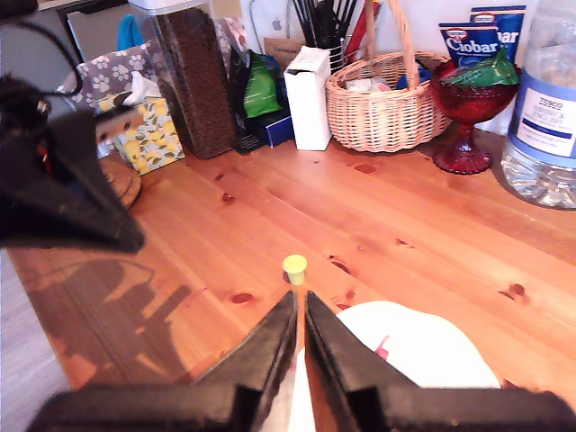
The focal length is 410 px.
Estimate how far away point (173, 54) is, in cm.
66.5
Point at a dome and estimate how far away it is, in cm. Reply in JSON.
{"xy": [423, 346], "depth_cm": 40.8}
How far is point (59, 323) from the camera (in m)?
0.522
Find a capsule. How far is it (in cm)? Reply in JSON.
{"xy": [294, 267], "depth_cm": 50.4}
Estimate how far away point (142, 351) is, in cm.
47.3
